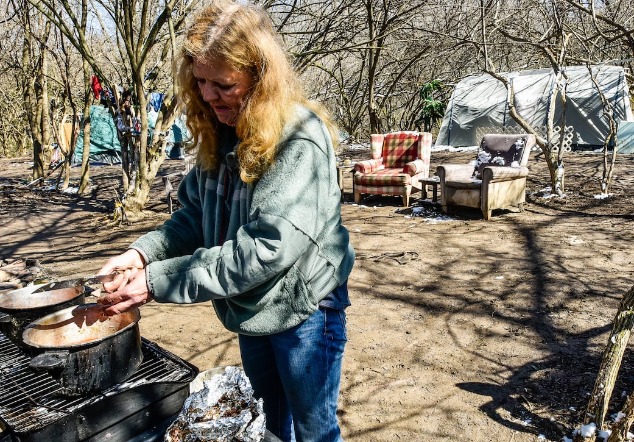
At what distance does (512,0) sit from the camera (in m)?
9.66

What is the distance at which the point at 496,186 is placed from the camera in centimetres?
686

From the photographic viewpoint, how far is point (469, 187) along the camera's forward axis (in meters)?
7.07

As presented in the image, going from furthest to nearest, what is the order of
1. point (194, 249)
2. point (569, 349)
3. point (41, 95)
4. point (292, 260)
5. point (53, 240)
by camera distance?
point (41, 95)
point (53, 240)
point (569, 349)
point (194, 249)
point (292, 260)

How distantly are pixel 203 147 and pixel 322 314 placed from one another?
64 centimetres

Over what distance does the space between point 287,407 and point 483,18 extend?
22.7 ft

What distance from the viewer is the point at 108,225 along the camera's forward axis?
7321 millimetres

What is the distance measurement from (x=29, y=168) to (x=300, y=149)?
13.9 m

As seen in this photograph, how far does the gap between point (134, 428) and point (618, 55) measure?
17799 millimetres

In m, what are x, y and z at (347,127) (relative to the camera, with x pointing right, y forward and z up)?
(0.99, 16.27, 3.02)

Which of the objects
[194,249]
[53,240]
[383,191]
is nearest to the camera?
[194,249]

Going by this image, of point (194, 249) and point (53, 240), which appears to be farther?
point (53, 240)

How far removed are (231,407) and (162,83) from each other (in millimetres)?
15352

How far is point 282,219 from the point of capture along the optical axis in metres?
1.26

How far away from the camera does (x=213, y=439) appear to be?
131 cm

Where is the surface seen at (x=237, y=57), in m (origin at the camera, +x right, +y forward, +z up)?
(-0.21, 1.34, 0.43)

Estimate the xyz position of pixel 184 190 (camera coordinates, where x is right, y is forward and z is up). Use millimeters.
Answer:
(-461, 1763, 104)

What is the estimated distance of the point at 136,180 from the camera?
7685mm

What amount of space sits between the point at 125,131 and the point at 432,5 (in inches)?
234

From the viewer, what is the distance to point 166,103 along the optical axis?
758cm

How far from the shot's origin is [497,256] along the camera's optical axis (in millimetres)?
5324

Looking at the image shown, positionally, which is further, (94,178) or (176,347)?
(94,178)

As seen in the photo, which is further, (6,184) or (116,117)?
(6,184)
